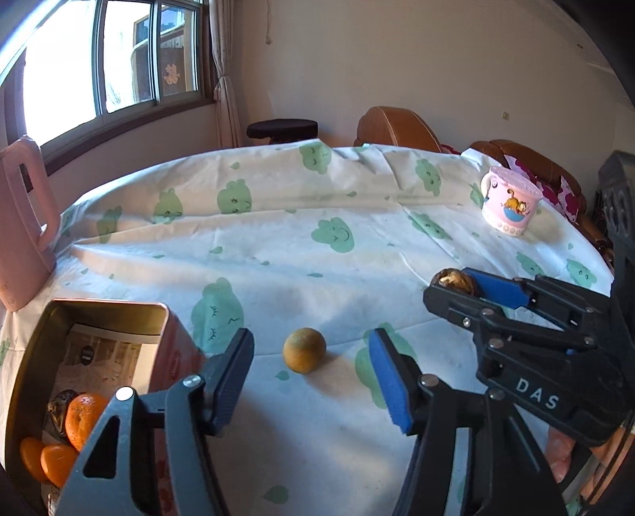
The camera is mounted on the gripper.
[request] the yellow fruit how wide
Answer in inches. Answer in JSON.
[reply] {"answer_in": 1.0}
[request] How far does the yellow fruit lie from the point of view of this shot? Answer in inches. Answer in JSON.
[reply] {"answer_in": 5.4}
